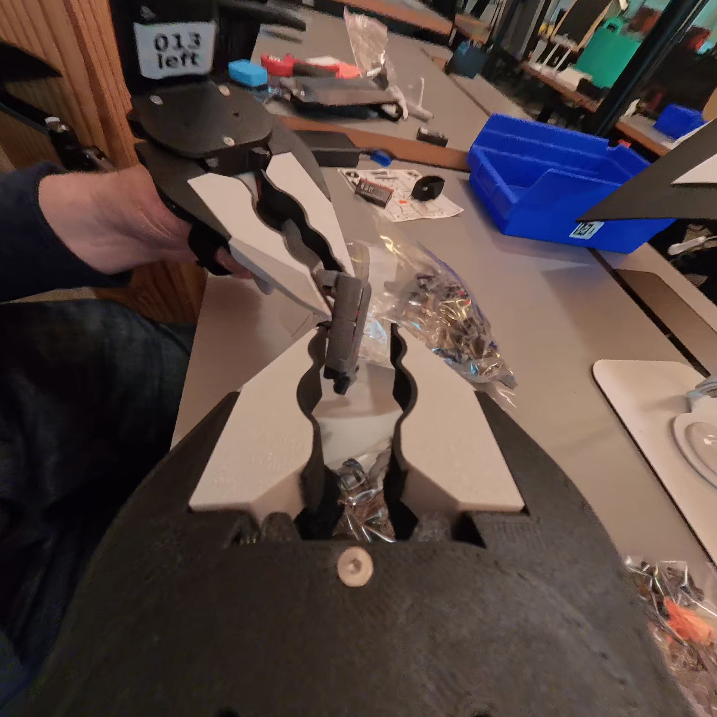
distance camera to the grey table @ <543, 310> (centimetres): 39
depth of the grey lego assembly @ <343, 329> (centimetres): 15
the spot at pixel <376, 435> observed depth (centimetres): 24
